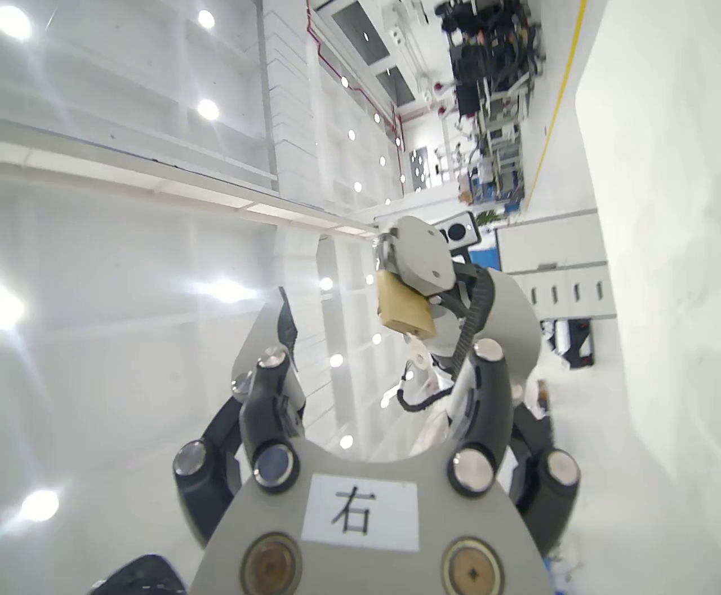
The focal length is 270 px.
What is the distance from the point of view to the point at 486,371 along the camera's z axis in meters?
0.090

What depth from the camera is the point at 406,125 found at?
7.609 metres

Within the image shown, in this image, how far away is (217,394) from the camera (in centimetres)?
324.4

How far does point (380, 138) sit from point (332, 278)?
4.324 meters

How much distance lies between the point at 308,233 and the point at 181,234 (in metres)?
2.037

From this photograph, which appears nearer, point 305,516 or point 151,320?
point 305,516

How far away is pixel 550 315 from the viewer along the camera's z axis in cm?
188.9

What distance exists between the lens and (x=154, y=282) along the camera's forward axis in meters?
2.869

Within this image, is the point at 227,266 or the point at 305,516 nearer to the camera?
the point at 305,516

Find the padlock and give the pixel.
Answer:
[402,306]

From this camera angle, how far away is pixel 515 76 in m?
3.605

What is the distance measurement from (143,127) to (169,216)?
100.5 cm

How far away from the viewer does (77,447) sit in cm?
202.8

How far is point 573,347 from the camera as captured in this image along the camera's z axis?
2.452m

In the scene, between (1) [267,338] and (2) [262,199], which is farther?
(2) [262,199]

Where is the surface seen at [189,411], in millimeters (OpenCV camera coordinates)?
(-1959, 1501, 3019)

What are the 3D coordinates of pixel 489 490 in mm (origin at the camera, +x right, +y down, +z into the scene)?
(32, 51, 63)

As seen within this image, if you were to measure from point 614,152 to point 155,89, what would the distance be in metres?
4.314
